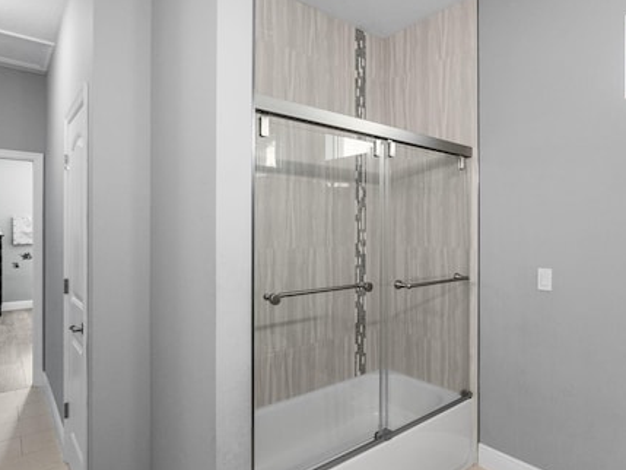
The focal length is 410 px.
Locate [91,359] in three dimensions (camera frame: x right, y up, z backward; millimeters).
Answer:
(-943, -535, -1869)

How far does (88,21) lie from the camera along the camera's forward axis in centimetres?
197

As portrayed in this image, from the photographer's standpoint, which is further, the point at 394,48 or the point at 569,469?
the point at 394,48

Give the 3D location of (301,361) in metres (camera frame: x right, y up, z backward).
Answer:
(-0.05, -0.71, -2.34)

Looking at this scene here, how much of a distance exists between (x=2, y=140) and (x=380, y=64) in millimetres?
3157

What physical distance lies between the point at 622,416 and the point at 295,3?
283 centimetres

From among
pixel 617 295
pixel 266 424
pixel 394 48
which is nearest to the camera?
pixel 617 295

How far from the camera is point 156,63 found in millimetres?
1925

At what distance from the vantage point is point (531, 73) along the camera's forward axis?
2.11 m

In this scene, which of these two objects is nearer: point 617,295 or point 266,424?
point 617,295

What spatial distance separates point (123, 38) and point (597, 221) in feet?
7.72

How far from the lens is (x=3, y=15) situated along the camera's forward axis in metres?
2.87

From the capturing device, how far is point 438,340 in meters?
2.45

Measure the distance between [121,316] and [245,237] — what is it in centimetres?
87

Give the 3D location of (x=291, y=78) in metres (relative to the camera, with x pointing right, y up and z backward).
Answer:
(-0.12, 0.97, -2.55)

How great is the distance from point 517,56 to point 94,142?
217 cm

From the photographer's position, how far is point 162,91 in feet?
6.07

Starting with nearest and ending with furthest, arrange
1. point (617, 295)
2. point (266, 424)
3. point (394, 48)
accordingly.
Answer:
point (617, 295) → point (266, 424) → point (394, 48)

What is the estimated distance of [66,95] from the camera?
8.53 feet

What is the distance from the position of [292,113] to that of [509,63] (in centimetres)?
138

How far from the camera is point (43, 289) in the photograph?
12.1ft

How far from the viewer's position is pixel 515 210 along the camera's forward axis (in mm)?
2205
